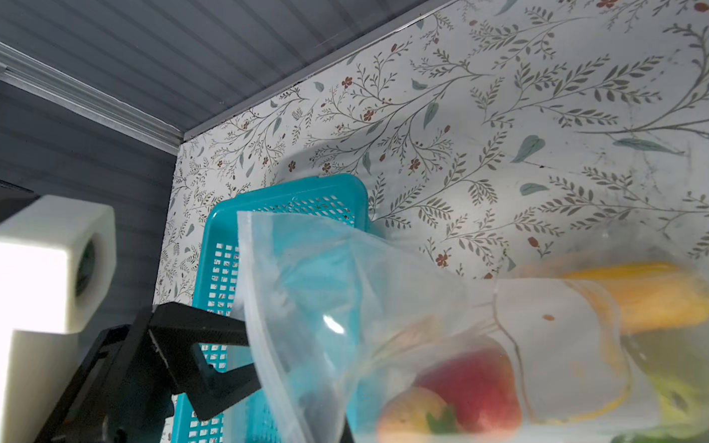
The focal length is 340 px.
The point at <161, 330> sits 6.0 inches from the camera.
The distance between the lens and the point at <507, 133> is 14.3 inches.
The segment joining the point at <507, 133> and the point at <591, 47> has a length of 3.8 inches.
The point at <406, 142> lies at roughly 16.8 inches from the camera.
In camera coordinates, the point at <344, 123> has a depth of 19.5 inches.
